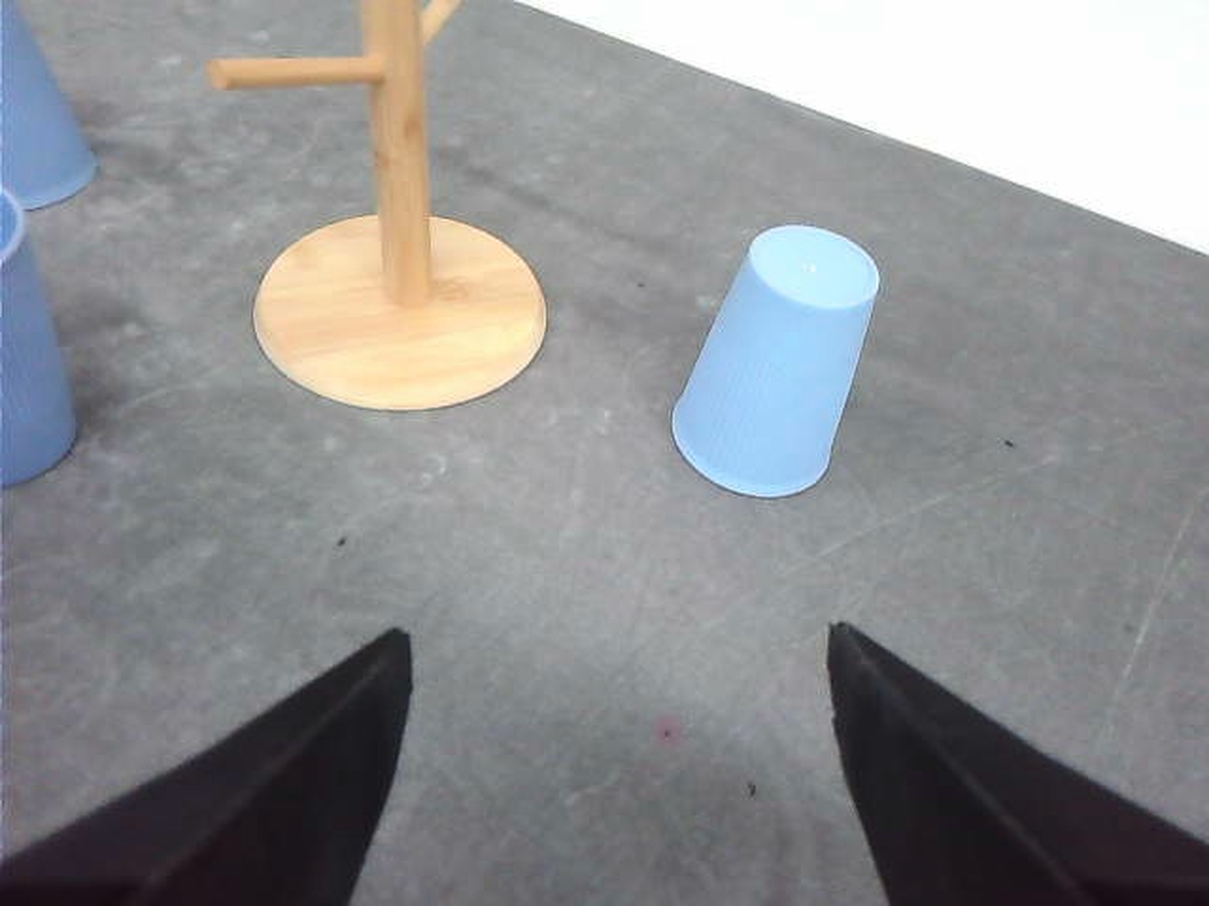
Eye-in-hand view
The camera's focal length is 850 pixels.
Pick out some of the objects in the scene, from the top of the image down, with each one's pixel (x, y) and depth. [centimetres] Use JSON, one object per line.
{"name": "light blue plastic cup", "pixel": [46, 159], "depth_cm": 47.5}
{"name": "wooden mug rack", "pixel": [401, 306], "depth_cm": 44.4}
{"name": "blue plastic cup", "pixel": [36, 408], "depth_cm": 34.7}
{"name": "light blue plastic cup", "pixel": [758, 412], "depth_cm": 38.1}

